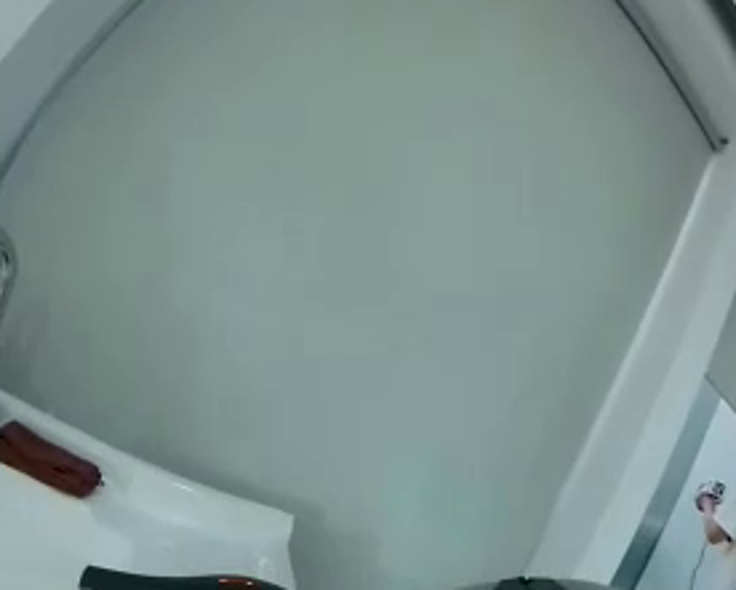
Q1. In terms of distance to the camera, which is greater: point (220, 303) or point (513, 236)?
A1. point (513, 236)

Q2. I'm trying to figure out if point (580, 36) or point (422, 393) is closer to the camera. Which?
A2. point (422, 393)

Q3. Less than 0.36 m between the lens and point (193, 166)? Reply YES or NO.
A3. NO

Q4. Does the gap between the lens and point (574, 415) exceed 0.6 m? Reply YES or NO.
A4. YES

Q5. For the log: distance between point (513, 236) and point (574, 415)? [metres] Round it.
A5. 0.58 m

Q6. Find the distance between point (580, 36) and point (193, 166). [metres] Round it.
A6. 1.14 m

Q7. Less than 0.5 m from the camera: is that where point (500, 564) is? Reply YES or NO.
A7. NO

